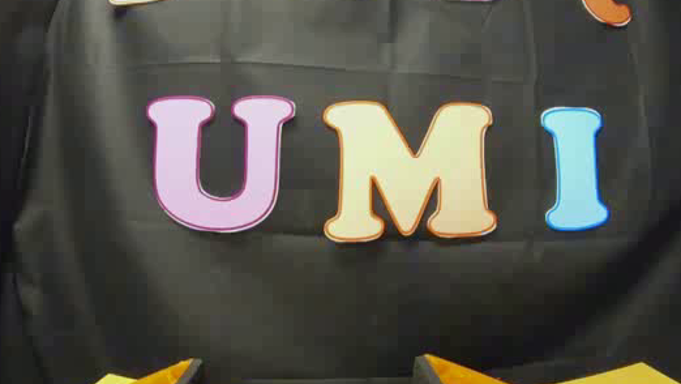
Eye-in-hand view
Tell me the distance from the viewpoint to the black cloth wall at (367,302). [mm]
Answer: 816
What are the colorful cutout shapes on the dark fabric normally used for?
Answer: They are normally used for spelling out words or names, often as decoration or for learning.
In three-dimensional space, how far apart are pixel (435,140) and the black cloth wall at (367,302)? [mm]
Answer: 396
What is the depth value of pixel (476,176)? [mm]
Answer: 820
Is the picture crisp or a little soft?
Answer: A little soft
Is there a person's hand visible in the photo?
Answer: No, there is no hand in view.
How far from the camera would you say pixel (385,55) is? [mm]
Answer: 820
